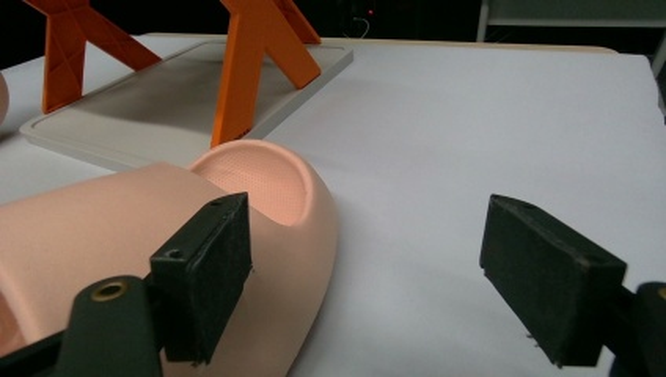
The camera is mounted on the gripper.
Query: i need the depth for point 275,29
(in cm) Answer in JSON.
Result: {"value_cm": 25.5}
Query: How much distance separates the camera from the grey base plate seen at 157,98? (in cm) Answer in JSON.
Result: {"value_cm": 34.1}
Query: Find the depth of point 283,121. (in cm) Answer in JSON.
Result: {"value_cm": 28.9}
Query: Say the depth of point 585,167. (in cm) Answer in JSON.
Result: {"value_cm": 20.4}
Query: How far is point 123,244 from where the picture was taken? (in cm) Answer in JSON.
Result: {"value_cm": 9.5}
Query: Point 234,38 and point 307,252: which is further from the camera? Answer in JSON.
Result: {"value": "point 234,38"}
